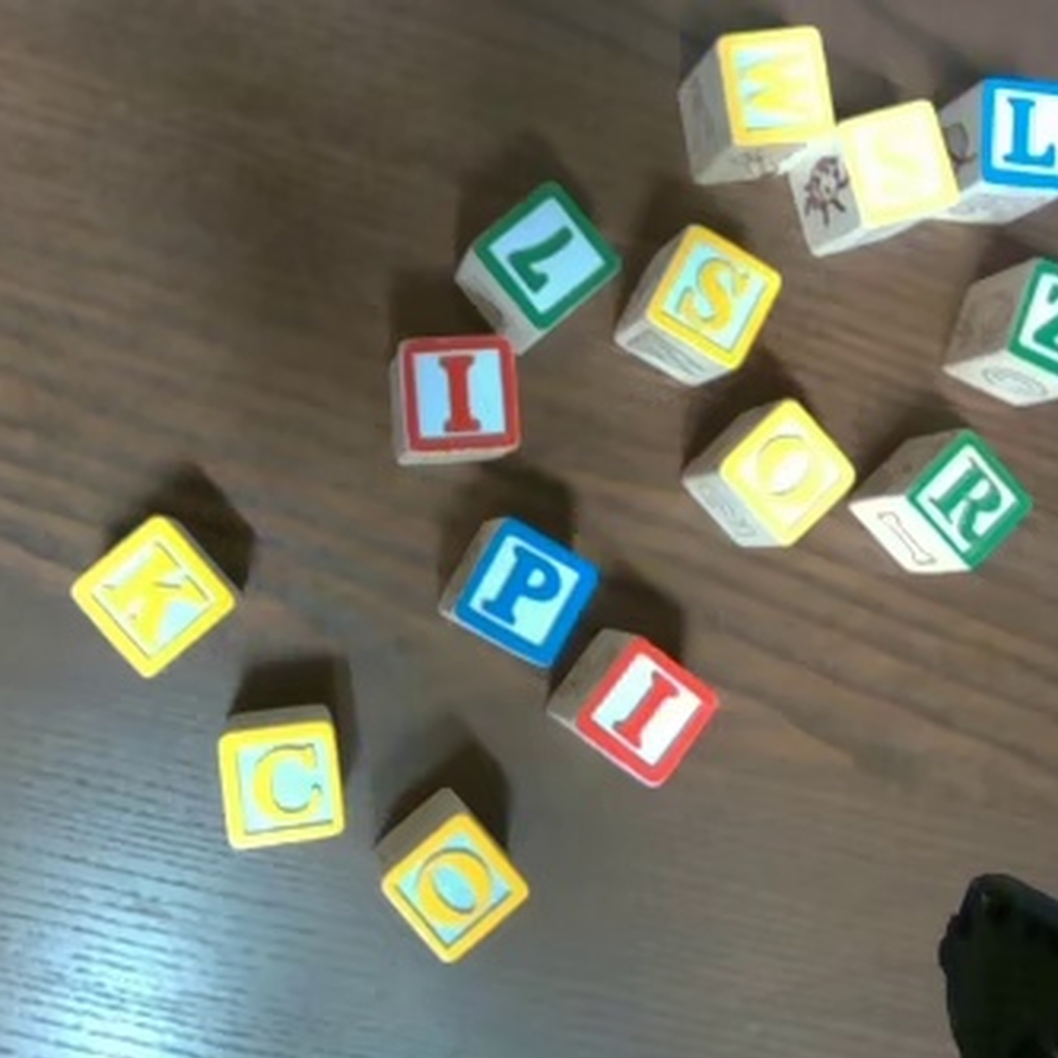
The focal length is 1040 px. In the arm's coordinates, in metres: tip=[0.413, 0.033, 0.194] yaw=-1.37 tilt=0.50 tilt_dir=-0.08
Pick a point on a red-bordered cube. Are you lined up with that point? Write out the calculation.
Red-bordered cube: pixel (633, 700)
Spot straight below the gripper: (328, 719)
Gap right in the picture ≈ 0.081 m
Gap up in the picture ≈ 0.005 m
Picture right, in the arm's axes = (cos(yaw), sin(yaw)) = (cos(-1.37), sin(-1.37)) = (0.199, -0.980)
Picture up, in the arm's axes = (-sin(yaw), cos(yaw)) = (0.980, 0.199)
Move = gap right * picture right + gap up * picture up = 0.081 * (0.199, -0.980) + 0.005 * (0.980, 0.199) = (0.021, -0.078) m
Goal = tip + move = (0.413, 0.033) + (0.021, -0.078) = (0.434, -0.045) m
Length of the move = sqrt(0.021^2 + (-0.078)^2) = 0.081 m
Lined up (within 0.02 m)? 0.081 >= 0.02, so no
